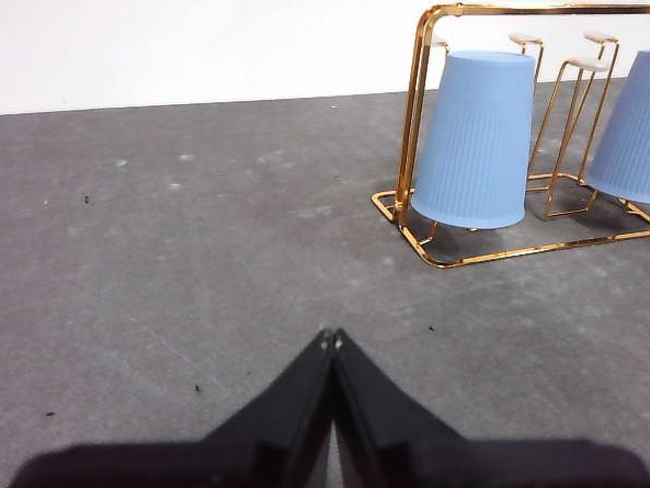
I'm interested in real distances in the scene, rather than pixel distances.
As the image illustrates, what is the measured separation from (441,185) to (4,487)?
29.1cm

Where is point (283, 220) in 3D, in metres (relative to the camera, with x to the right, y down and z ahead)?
(-0.036, -0.020, 0.427)

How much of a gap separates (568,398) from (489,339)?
0.054 metres

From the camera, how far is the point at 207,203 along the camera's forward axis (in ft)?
1.467

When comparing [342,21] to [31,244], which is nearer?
[31,244]

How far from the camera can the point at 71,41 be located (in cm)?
62.1

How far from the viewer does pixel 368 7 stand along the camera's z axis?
72.0 centimetres

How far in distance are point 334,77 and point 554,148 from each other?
0.333m

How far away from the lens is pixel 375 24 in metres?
0.736

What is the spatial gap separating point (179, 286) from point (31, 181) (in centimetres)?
23.3

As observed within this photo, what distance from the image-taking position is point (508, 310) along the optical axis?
1.086 feet

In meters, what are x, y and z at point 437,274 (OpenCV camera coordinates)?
(0.083, 0.023, 0.364)

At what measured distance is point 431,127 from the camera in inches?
13.56

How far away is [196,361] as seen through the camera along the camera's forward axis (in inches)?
11.24

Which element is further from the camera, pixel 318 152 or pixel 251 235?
pixel 318 152

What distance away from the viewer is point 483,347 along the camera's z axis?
0.989 ft

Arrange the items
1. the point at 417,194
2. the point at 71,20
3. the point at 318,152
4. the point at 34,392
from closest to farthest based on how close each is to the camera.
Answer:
the point at 34,392, the point at 417,194, the point at 318,152, the point at 71,20

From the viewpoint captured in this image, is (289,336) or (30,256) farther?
(30,256)

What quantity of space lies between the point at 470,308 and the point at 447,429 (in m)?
0.258

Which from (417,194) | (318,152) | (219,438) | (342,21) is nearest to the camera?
(219,438)

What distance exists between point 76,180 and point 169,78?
0.855 feet

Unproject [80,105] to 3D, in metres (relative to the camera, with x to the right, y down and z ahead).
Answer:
(-0.319, -0.181, 0.659)

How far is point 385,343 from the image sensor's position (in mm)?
301
